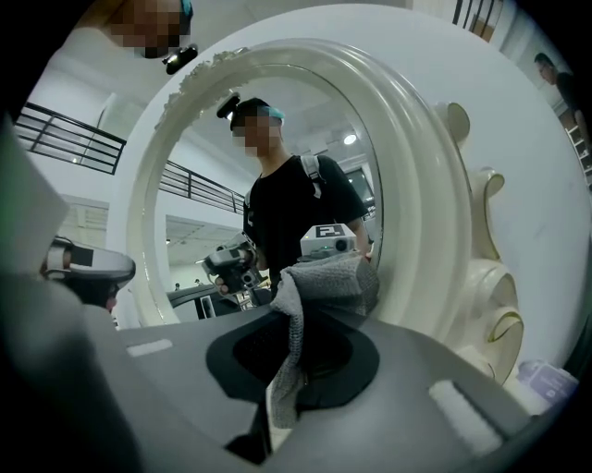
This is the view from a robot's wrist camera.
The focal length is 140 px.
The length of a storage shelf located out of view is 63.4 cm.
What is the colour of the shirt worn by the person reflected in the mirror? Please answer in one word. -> Black
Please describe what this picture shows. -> A wide-angle view shows a gripper holding a grey cloth in front of a mirror with a pale, ornate frame, in which a person holding devices is reflected.
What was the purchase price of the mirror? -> The price of the mirror cannot be determined from the photograph.
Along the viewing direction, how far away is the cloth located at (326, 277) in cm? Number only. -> 9.2
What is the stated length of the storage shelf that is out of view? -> 63.4 cm
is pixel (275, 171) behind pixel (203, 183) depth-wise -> No.
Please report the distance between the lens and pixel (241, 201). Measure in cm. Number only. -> 443.2
